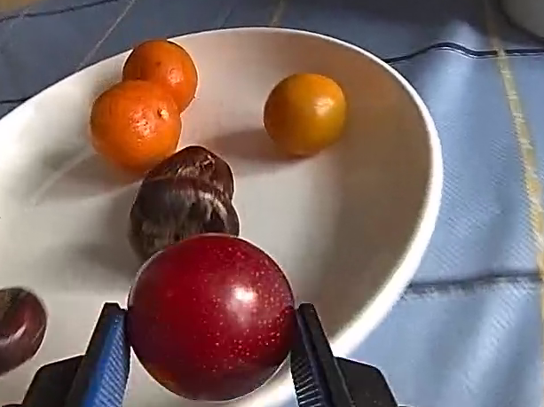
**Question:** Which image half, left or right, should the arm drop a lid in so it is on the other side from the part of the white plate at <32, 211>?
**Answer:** right

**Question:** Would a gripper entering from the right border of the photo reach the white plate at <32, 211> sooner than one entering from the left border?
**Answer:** no

